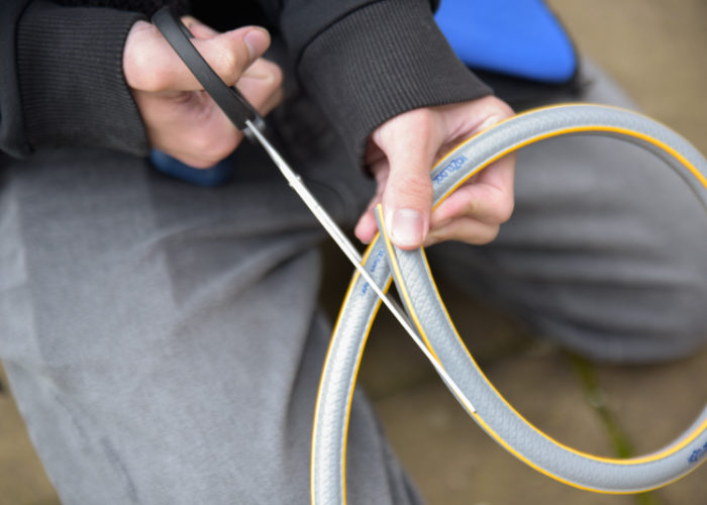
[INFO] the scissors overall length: 24 centimeters
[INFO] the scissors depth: 42 centimeters
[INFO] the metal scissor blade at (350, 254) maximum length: 18 centimeters
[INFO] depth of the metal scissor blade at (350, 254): 42 centimeters
